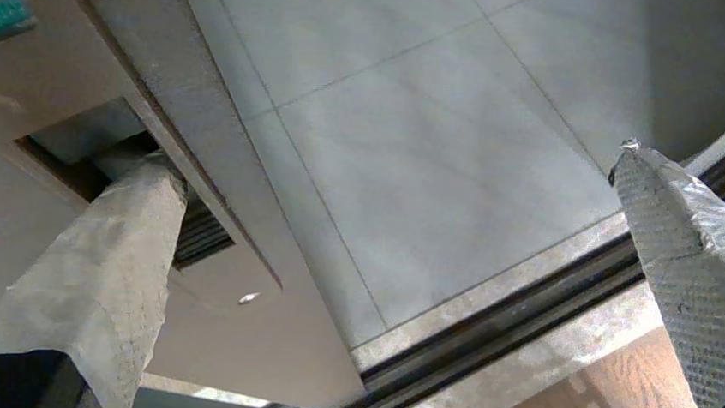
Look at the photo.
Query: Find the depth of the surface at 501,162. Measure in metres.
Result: Looking through the camera, the surface at 501,162 is about 1.28 m away.
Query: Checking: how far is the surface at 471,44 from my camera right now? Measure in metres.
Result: The distance between the lens and the surface at 471,44 is 1.35 m.
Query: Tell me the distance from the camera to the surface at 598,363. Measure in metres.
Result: The z-distance from the camera to the surface at 598,363 is 1.13 m.
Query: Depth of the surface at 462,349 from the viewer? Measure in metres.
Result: The depth of the surface at 462,349 is 1.17 m.
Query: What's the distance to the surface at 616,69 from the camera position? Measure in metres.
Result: In camera coordinates, the surface at 616,69 has a depth of 1.33 m.
